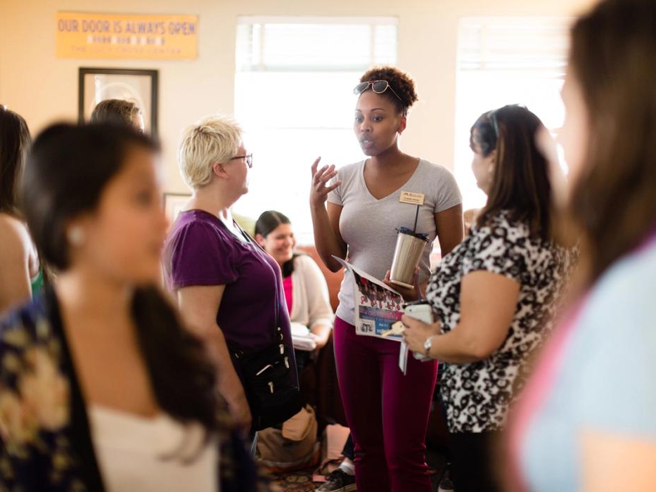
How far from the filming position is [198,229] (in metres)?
1.77

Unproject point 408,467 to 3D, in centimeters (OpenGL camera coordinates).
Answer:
(24, -67, -200)

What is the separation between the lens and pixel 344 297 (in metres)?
2.18

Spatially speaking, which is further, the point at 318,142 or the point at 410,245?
the point at 318,142

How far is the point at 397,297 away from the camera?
6.65ft

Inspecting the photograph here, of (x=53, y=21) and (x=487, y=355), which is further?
(x=53, y=21)

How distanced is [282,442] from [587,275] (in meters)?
2.80

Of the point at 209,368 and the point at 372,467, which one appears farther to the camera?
the point at 372,467

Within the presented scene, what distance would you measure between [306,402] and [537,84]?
3.23 m

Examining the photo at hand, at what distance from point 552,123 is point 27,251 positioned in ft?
14.4

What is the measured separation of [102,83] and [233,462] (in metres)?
4.86

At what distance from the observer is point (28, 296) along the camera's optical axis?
1695mm

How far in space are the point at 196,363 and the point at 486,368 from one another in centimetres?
78

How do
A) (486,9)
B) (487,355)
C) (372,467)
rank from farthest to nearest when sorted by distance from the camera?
1. (486,9)
2. (372,467)
3. (487,355)

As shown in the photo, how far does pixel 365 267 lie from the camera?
2213 millimetres

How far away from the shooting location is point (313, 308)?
147 inches

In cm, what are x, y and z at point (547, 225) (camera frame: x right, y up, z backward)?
(47, 4, -141)

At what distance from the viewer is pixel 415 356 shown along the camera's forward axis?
1655mm

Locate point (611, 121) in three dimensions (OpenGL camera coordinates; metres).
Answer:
(0.28, 0.12, -0.65)

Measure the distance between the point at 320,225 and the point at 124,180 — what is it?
1440 mm

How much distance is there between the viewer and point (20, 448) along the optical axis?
82 cm

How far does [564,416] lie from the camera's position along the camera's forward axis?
2.11 feet

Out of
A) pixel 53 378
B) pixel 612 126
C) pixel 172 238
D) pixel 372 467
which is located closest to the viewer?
pixel 612 126
